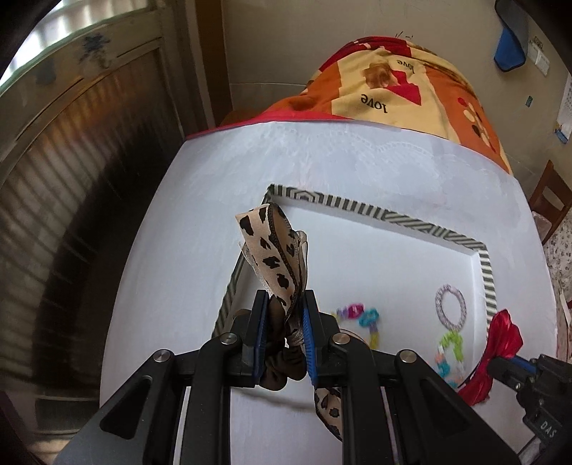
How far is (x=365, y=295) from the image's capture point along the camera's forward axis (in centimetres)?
22.9

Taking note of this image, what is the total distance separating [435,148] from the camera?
286 mm

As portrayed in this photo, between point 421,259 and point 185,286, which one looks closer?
point 185,286

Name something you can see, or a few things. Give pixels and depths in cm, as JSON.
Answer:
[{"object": "leopard-print bow", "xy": [277, 250], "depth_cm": 9.4}]

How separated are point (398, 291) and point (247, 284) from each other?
0.572 feet

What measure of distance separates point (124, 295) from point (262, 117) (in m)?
0.326

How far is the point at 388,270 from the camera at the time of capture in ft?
0.803

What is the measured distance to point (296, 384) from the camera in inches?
7.14

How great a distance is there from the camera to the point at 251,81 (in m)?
0.536

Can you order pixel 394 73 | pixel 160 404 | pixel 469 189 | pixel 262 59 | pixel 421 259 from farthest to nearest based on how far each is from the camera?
pixel 262 59, pixel 394 73, pixel 469 189, pixel 421 259, pixel 160 404

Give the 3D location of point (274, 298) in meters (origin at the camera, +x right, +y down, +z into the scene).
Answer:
(-0.006, 0.029, 0.107)

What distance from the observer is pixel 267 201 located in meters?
0.266

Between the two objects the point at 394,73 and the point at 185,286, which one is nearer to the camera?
the point at 185,286

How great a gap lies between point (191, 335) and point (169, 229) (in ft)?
0.463

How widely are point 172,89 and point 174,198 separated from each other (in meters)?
0.313

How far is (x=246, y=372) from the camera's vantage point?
65 millimetres

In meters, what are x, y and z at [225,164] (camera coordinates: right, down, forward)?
(-0.089, -0.112, 0.303)

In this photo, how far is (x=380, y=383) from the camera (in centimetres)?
6.4
